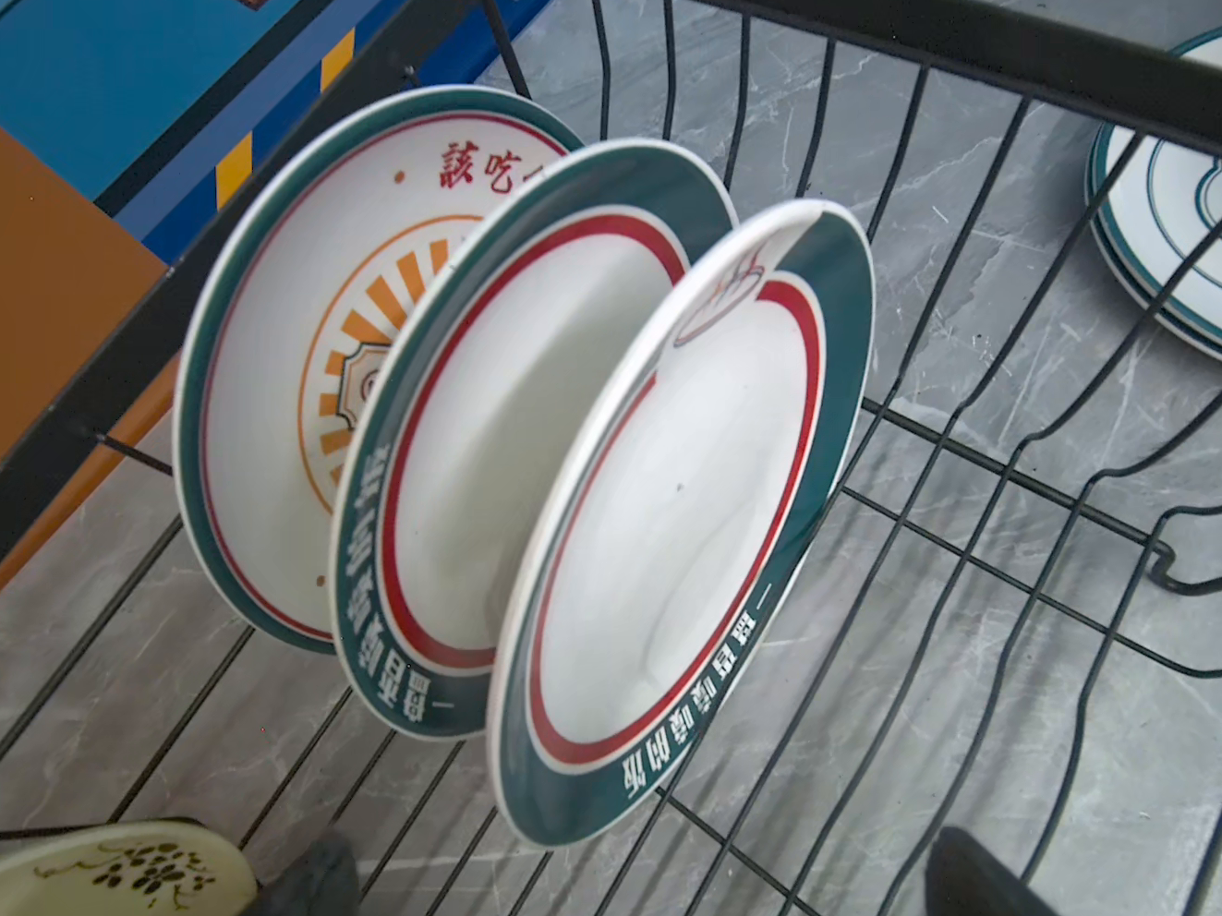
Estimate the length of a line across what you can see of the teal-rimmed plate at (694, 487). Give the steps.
Real size ≈ 16.0 cm
Edge pixels: (523, 837), (834, 204)
Size in the image = √((834 − 523)² + (837 − 204)²) = 705 px
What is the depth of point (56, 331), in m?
0.325
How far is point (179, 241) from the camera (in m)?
0.347
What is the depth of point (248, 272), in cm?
14.1
